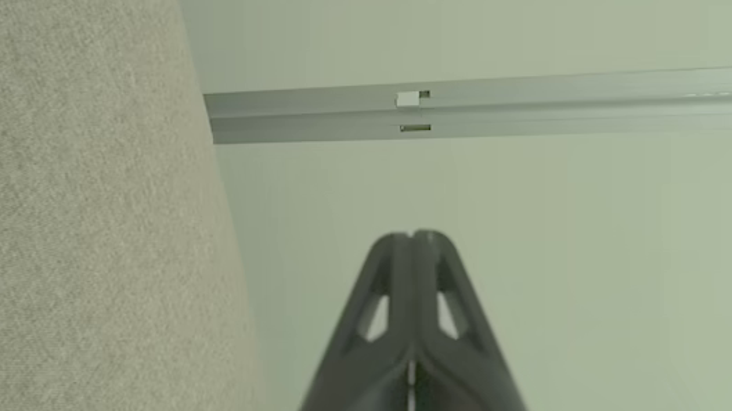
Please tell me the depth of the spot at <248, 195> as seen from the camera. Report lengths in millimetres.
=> 828mm.
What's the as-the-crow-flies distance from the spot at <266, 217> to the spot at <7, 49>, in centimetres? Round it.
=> 62cm.
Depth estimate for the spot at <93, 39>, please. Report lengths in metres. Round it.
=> 0.28m.
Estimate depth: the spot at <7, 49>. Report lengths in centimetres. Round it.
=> 22cm.
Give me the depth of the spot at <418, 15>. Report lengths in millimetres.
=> 692mm.
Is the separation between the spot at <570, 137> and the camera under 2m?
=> Yes.
